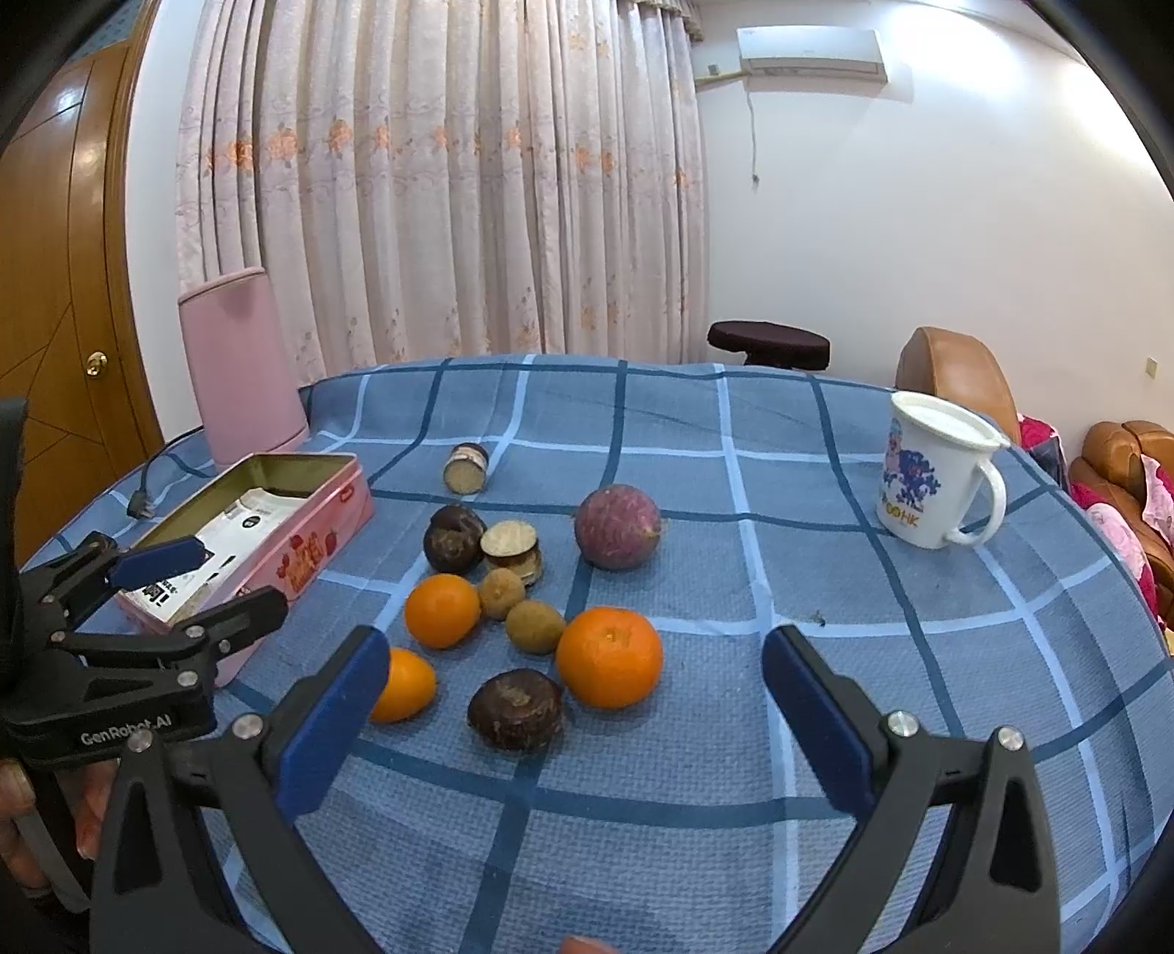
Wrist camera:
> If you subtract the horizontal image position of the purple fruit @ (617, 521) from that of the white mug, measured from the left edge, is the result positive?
yes
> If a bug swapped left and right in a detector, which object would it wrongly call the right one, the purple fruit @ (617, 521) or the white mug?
the purple fruit
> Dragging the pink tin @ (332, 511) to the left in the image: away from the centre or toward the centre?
away from the centre
